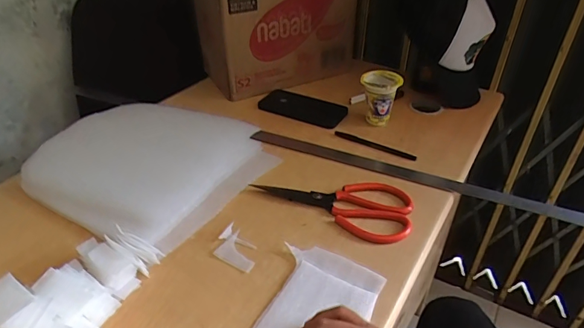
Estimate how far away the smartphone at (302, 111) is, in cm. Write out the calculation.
Edges: (263, 98), (343, 119)
Physical span across the line of sight ≈ 16.1 cm
Span in pixels = √((343 - 263)² + (119 - 98)²) = 83 px
Focal length ≈ 410 px
Distance = focal length · physical span / span in pixels = 410 · 16.1 / 83 = 79.5 cm
